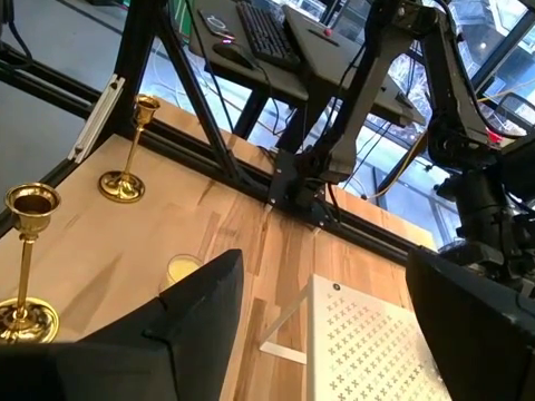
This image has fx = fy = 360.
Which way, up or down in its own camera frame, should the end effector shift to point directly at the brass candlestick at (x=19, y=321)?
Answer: Down
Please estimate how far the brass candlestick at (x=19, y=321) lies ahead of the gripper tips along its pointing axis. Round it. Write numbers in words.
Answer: Nineteen centimetres
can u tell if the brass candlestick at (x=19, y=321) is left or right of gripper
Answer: Left
